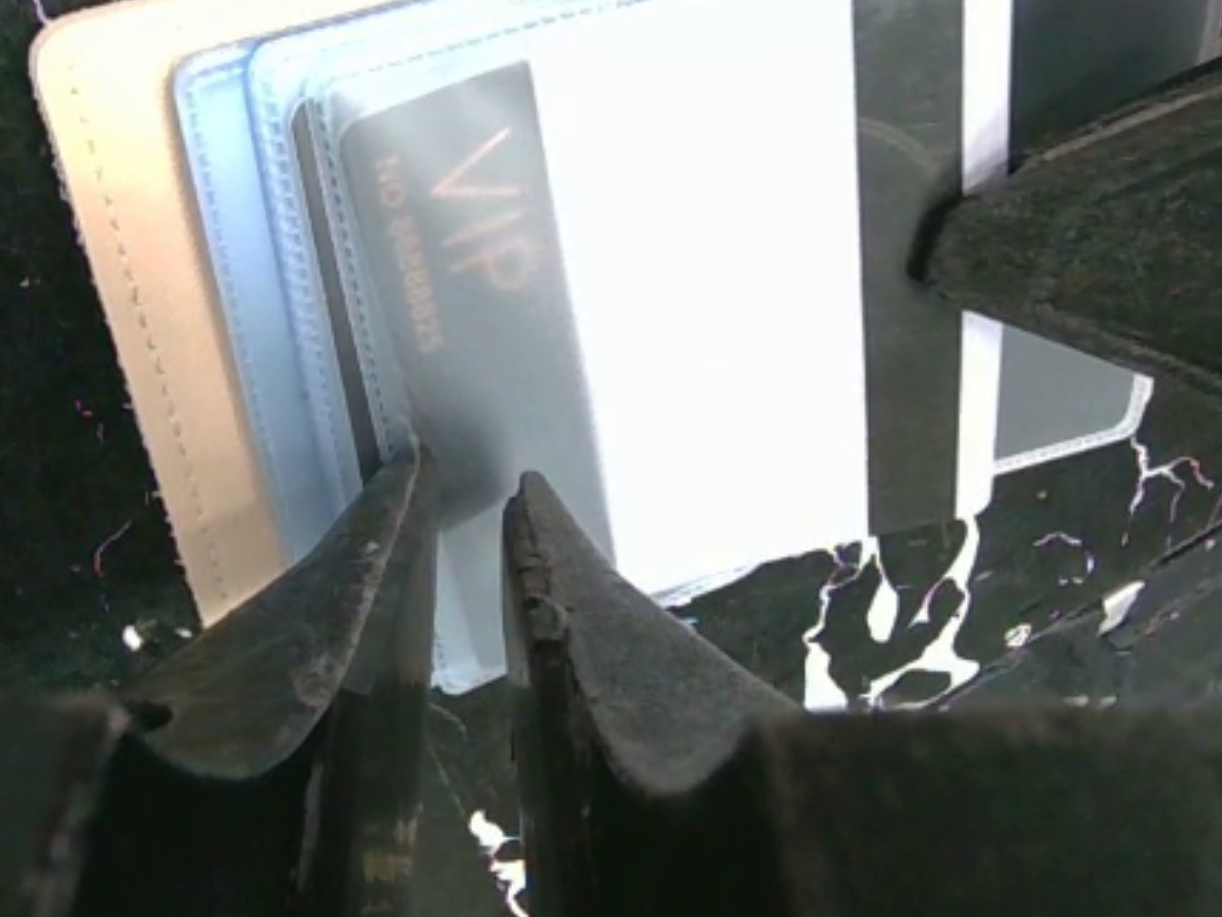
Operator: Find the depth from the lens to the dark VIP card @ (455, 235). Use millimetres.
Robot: Roughly 137 mm.
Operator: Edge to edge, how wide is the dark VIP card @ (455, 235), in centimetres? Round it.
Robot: About 2 cm.
